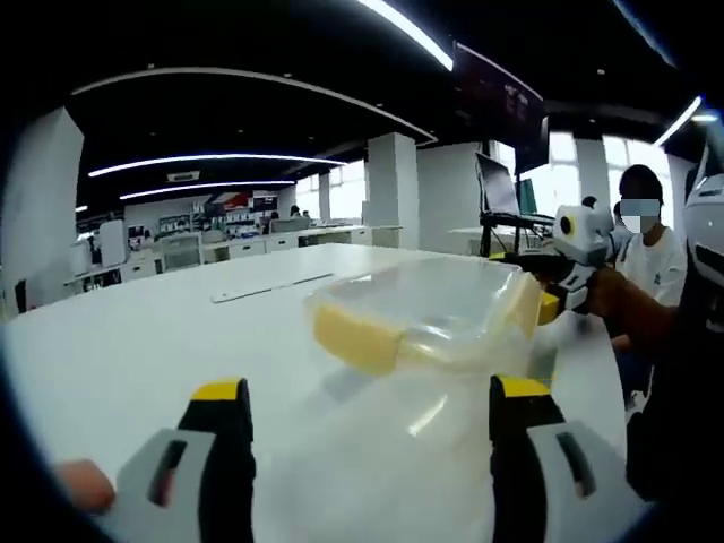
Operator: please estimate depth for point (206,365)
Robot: 19.5 cm
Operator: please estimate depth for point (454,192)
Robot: 458.7 cm
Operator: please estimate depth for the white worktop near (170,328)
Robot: 26.8 cm
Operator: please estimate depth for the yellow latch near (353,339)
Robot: 12.2 cm
